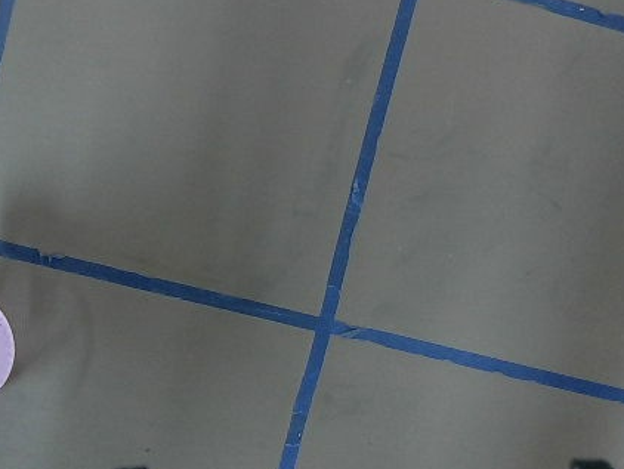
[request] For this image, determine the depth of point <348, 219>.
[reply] 451 millimetres
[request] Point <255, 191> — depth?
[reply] 445 millimetres
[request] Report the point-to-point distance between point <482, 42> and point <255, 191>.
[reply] 176 millimetres
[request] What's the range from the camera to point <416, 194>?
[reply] 452 millimetres
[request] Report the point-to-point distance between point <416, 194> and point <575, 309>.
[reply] 135 millimetres
